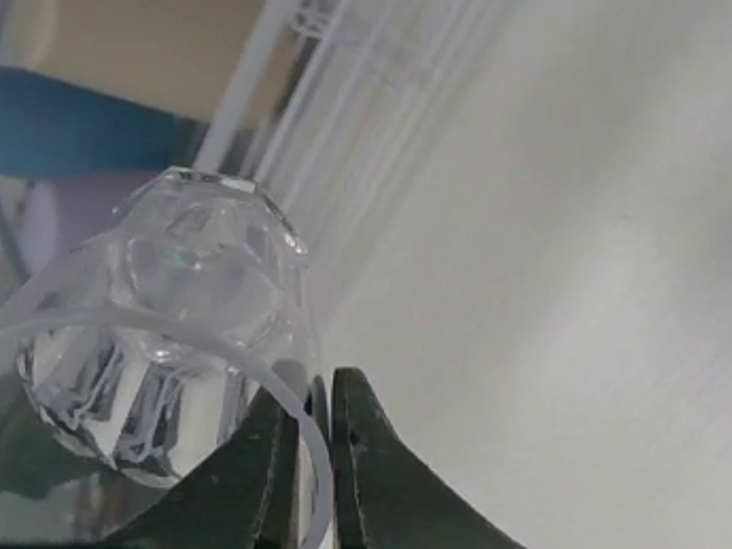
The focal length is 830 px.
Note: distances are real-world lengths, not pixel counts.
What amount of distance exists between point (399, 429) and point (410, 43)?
0.193 meters

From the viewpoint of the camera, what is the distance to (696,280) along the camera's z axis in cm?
30.3

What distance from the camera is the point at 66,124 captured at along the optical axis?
495 millimetres

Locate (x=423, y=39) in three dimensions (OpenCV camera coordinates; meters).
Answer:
(0.028, -0.117, 0.414)

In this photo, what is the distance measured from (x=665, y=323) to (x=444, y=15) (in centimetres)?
18.6

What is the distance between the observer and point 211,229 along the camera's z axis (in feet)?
0.496

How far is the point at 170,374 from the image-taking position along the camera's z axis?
0.493 feet

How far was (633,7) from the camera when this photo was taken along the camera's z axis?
0.329 metres

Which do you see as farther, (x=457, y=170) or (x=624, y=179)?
(x=457, y=170)

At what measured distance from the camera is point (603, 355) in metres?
0.328

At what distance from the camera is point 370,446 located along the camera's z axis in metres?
0.104

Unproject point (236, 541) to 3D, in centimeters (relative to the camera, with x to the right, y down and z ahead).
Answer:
(-1.2, 2.4, 7.5)

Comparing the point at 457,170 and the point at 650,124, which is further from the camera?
the point at 457,170

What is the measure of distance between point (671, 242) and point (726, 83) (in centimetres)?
6.0

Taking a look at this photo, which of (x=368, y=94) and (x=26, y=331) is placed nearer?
(x=26, y=331)

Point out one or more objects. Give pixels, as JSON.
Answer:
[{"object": "clear cup", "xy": [141, 359]}]

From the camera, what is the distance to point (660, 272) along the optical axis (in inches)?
12.34

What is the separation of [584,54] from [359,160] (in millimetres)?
139
